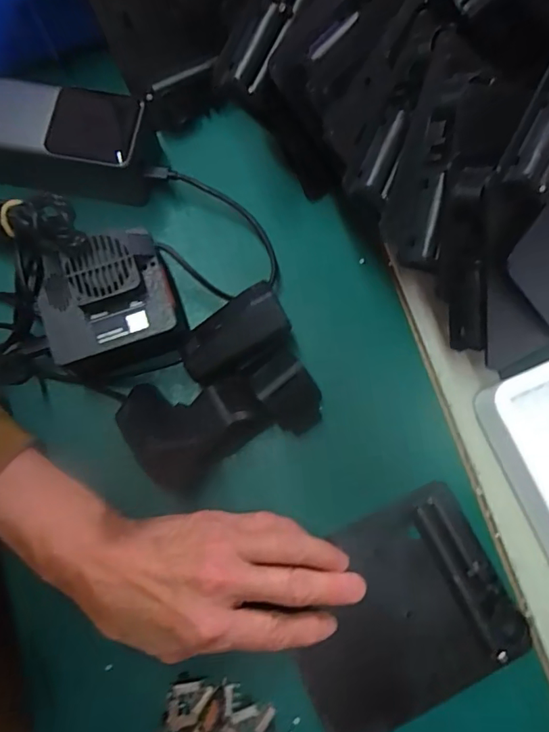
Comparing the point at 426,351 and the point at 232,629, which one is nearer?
the point at 232,629

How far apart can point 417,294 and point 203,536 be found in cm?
20.7

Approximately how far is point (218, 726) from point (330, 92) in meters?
0.366

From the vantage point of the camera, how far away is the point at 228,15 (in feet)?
0.975

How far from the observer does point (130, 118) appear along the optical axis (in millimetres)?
331

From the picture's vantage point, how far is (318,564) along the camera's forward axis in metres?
0.293

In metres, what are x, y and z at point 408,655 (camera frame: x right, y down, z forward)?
(0.080, 0.173, 0.300)

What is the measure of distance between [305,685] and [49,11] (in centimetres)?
44.7

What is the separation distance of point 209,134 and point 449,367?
0.791 feet

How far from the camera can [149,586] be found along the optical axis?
0.264 meters

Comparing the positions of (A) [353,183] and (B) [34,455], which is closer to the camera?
(A) [353,183]

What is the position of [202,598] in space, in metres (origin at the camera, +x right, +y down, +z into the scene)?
(-0.037, 0.120, 0.259)

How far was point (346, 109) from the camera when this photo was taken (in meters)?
0.273

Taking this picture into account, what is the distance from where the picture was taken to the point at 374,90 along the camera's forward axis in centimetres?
27.0

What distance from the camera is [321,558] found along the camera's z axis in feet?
0.962

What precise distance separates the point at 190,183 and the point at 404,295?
0.167 metres

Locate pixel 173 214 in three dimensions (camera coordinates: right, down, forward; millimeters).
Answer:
(-73, -109, 363)

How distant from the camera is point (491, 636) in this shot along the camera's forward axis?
29.1 centimetres

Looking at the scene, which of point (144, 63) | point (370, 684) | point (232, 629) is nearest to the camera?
point (232, 629)

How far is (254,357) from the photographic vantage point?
30.9 cm

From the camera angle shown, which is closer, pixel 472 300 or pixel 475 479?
pixel 472 300

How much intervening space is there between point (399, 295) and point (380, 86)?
13.2cm

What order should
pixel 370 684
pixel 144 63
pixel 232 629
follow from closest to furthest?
pixel 232 629
pixel 370 684
pixel 144 63
